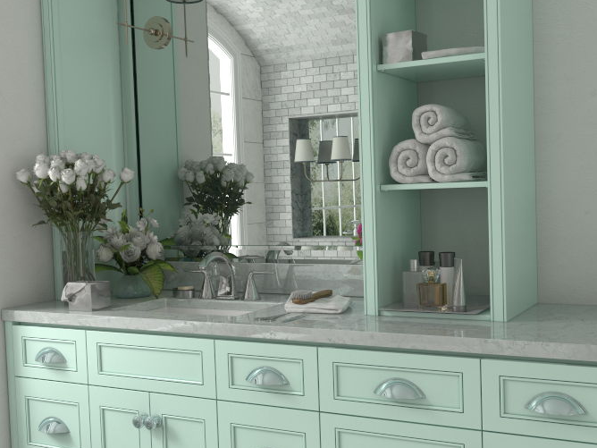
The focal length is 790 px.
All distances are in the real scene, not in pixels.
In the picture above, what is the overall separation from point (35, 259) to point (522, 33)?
2.18 m

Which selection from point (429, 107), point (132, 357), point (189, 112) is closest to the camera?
point (429, 107)

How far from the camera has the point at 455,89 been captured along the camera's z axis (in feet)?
9.89

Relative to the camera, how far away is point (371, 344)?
2.44 m

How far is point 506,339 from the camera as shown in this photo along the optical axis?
88.1 inches

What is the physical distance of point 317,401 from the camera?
8.36ft

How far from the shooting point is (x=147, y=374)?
9.52ft

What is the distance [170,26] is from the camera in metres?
3.66

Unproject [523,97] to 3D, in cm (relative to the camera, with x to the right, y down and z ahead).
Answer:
(78, -44, 273)

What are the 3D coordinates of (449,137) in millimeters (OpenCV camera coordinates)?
(504, -290, 2644)

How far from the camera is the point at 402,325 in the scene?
8.32ft

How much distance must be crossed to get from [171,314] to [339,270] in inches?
28.9

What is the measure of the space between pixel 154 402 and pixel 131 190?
1.26 metres

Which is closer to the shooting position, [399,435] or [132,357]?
[399,435]

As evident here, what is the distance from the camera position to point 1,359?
10.7ft

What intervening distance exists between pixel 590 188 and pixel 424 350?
91cm

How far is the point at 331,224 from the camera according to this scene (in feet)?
10.8

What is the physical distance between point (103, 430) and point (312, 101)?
1.55 m

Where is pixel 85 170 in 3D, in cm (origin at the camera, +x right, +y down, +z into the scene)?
(-85, -21, 318)

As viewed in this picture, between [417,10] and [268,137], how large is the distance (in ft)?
2.71

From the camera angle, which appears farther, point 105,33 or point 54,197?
point 105,33

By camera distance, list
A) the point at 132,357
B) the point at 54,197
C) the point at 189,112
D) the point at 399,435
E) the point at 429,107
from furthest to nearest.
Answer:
1. the point at 189,112
2. the point at 54,197
3. the point at 132,357
4. the point at 429,107
5. the point at 399,435
